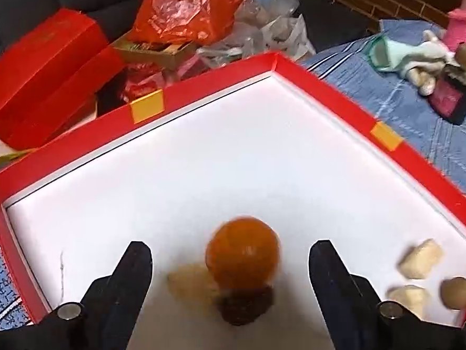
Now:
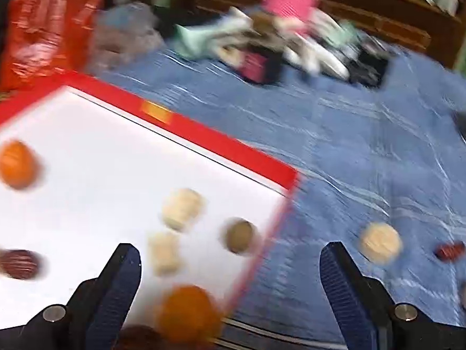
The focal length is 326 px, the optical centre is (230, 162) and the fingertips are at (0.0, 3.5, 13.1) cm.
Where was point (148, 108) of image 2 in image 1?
[374, 129]
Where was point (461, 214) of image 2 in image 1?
out of view
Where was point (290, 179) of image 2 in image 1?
out of view
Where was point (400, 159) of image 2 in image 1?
out of view
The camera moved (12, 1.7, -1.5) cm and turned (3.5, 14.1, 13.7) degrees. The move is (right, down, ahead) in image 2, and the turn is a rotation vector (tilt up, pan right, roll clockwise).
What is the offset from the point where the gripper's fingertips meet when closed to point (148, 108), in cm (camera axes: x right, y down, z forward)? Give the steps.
Same point in image 1: (374, 129)
Lens distortion: too large to triangulate
Depth ≈ 28.1 cm
Right of the camera ≈ -7.3 cm
Down from the camera ≈ -4.8 cm
From the fingertips = (right, down, depth) − fingertips = (-7.3, -4.8, 28.1) − (0.0, 3.5, 13.1) = (-7.3, -8.3, 15.0) cm
If I closed now, would that point be between the fingertips? no
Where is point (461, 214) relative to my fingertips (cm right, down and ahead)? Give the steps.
Same point in image 1: out of view, so can't triangulate
Depth ≈ 25.8 cm
Right of the camera ≈ 22.7 cm
Down from the camera ≈ 5.1 cm
From the fingertips = (right, down, depth) − fingertips = (22.7, 5.1, 25.8) − (0.0, 3.5, 13.1) = (22.7, 1.6, 12.7) cm
If I closed now, would that point be between the fingertips? no
